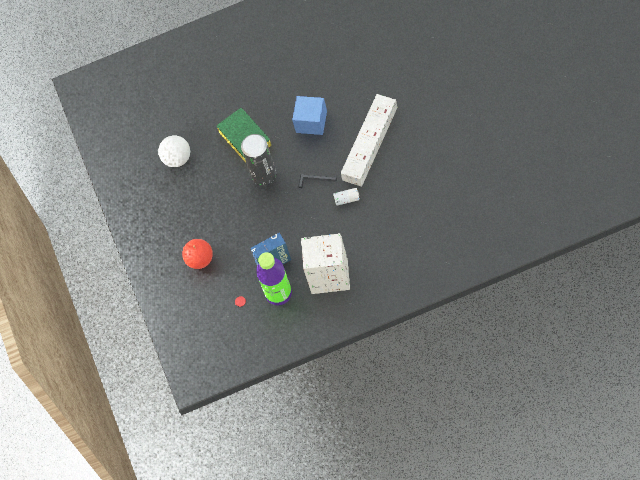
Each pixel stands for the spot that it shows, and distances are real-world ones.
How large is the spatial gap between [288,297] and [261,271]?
128 mm

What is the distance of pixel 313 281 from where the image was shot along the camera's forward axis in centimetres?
340.3

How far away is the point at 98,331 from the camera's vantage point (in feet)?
13.649

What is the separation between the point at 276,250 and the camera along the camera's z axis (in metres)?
3.430

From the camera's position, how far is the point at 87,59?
450.3 centimetres

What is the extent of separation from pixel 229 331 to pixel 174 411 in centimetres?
65.9

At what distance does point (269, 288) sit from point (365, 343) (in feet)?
2.367

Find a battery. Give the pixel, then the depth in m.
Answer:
(346,196), 3.515 m

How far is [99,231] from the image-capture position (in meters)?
4.278

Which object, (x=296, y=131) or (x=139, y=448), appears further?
(x=139, y=448)

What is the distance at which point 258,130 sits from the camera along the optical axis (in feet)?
11.824

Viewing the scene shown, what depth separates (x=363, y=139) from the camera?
355.6 cm

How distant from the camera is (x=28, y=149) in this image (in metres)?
4.407

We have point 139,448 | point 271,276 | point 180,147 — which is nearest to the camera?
point 271,276

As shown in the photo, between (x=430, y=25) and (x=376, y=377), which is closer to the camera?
(x=430, y=25)

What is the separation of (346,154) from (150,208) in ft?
1.396

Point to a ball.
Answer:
(174, 151)

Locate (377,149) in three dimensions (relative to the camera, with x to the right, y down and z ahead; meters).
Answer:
(0.120, -0.189, 3.572)

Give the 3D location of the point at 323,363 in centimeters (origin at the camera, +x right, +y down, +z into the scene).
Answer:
(0.8, 29.2, 404.9)
